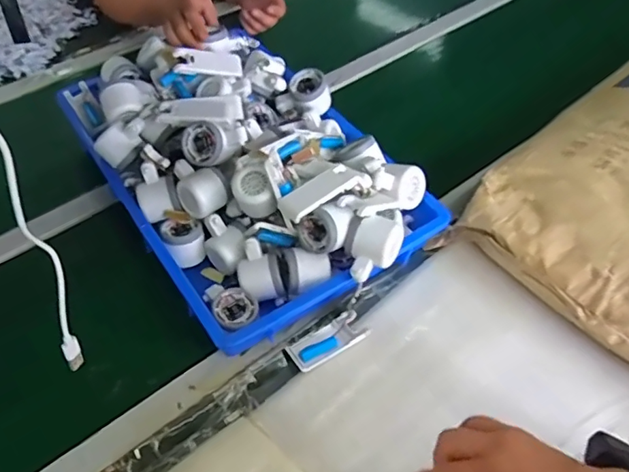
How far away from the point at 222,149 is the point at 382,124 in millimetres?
1773

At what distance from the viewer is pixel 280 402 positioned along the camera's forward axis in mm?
606

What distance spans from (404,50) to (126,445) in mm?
1993

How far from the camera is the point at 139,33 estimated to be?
41.76 inches

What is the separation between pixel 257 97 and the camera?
0.82 meters

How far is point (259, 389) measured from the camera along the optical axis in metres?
0.61

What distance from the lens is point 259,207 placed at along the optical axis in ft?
2.11

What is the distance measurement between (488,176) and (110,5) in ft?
2.53

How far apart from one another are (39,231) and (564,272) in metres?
0.73

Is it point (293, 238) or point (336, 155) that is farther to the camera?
point (336, 155)

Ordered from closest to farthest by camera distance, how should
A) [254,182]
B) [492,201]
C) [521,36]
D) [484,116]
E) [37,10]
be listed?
[254,182] → [492,201] → [37,10] → [521,36] → [484,116]

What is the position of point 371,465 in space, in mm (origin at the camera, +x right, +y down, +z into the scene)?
(65, 273, 609)

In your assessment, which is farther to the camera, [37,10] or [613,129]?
[37,10]

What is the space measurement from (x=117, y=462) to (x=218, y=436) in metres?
0.12

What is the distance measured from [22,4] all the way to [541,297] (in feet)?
3.61

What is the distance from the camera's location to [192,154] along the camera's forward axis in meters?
0.67

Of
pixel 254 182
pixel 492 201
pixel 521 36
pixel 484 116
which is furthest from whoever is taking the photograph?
pixel 484 116

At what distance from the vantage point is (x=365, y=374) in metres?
0.66

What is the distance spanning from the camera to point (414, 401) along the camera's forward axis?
0.65 m

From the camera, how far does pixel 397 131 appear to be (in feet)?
7.70

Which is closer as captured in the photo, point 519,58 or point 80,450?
point 80,450

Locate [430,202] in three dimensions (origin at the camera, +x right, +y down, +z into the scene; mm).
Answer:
(156, -45, 731)

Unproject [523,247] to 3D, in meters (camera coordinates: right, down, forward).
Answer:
(0.263, 0.016, 0.695)
